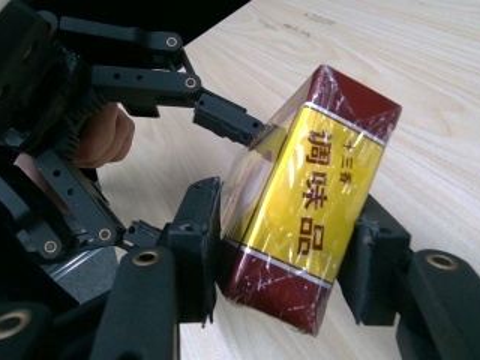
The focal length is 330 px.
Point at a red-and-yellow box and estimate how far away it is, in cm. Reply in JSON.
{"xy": [300, 179], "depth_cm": 7.7}
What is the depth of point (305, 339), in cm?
16.7
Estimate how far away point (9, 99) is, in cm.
13.1
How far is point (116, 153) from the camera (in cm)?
19.6
